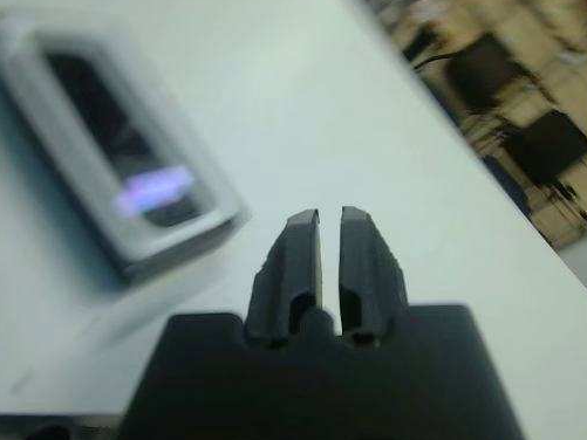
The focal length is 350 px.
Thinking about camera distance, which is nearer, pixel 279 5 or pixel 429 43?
pixel 279 5

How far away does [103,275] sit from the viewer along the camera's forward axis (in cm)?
12.7

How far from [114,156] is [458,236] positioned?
0.322 metres

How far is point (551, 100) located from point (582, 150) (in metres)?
0.419

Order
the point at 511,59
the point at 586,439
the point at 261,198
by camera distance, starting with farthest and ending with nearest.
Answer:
1. the point at 511,59
2. the point at 586,439
3. the point at 261,198

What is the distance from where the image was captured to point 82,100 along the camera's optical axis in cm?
13.6

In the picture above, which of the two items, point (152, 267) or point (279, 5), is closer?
point (152, 267)

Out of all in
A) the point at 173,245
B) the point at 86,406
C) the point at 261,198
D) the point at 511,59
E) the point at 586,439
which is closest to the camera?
the point at 86,406

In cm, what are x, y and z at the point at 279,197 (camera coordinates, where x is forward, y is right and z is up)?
(20.8, -0.8, 1.3)

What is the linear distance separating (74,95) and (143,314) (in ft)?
0.273

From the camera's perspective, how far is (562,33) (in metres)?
2.300

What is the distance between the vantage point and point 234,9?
0.321 m

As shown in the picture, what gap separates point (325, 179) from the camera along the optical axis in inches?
9.87

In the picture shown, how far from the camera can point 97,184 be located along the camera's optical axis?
12.1cm

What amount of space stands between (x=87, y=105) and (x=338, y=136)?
20.9cm

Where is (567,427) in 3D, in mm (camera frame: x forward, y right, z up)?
(244, 213, -163)

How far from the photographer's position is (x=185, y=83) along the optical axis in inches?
8.46

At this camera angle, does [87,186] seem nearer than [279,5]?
Yes

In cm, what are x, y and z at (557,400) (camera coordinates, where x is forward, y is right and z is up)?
(26.1, 21.7, -15.0)

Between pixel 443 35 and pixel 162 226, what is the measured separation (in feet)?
9.400

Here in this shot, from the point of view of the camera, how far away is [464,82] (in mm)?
2371

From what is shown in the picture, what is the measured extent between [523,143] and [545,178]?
0.943ft

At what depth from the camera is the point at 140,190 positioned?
0.129m
